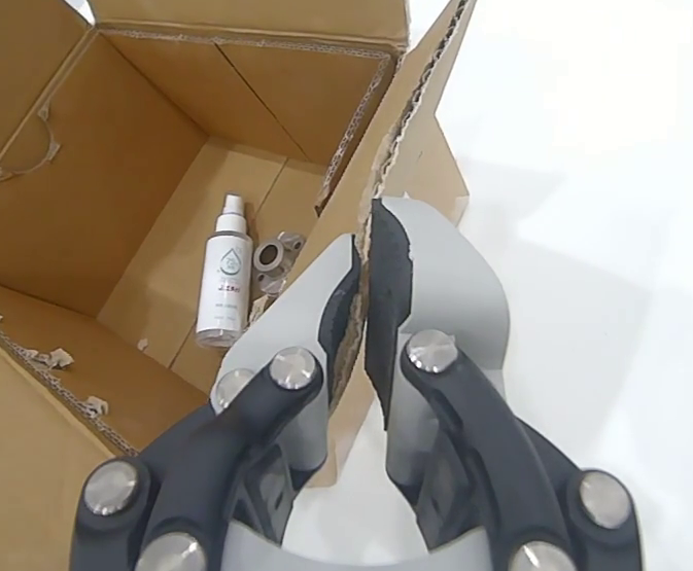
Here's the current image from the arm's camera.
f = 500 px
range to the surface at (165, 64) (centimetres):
39
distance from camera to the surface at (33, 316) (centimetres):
37
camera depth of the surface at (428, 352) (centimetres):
9
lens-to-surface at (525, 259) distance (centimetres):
35
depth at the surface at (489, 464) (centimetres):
7
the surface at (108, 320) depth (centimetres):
48
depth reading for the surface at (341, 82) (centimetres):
28
